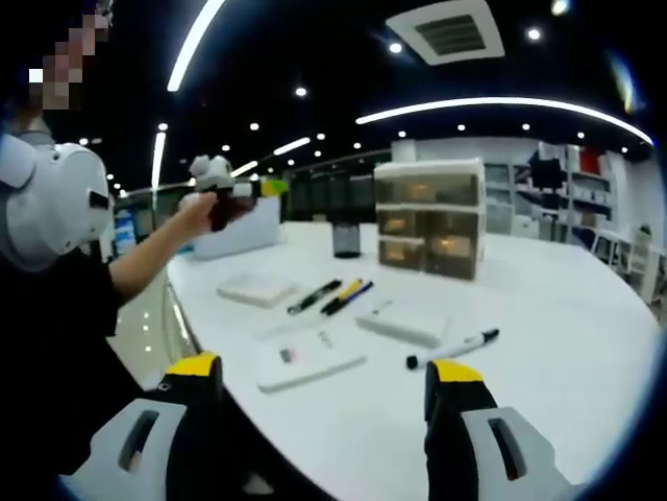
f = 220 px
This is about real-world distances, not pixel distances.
spatial distance point (434, 169) to point (231, 340): 435 millimeters
d_depth(point (202, 218), point (290, 350)): 143 millimeters
farther of point (368, 141) and point (188, 220): point (368, 141)
